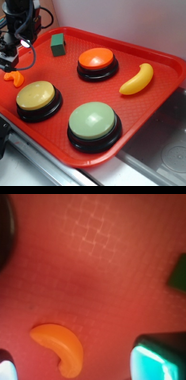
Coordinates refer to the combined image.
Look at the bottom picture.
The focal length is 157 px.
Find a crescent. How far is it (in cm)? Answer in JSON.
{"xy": [60, 348], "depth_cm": 13.6}
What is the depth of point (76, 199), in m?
0.113
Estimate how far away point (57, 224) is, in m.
0.117
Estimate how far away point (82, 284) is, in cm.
13.6
